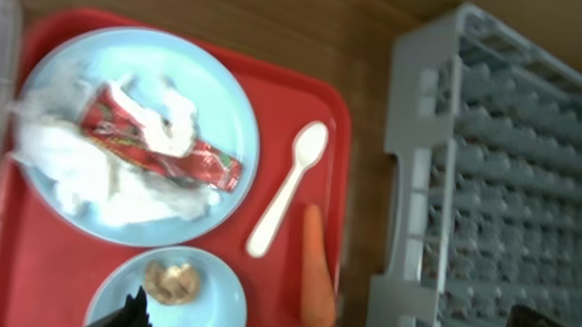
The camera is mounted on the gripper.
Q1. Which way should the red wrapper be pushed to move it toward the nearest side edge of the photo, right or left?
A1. left

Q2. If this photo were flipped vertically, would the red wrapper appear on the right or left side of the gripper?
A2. left

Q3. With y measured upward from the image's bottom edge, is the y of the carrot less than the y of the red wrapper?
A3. yes

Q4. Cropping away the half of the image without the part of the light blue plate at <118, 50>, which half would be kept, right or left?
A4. left

